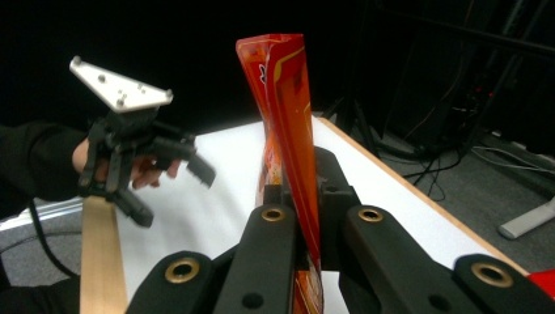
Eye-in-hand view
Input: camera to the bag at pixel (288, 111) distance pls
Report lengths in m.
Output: 0.068 meters
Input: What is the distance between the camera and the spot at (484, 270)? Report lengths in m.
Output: 0.056 meters
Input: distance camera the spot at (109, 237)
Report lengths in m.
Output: 0.434 meters
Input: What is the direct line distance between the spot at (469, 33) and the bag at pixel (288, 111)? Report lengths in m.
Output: 1.245 meters
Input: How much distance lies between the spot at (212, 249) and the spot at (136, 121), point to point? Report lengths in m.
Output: 0.226 meters
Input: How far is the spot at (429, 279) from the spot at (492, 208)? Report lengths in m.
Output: 1.744 meters
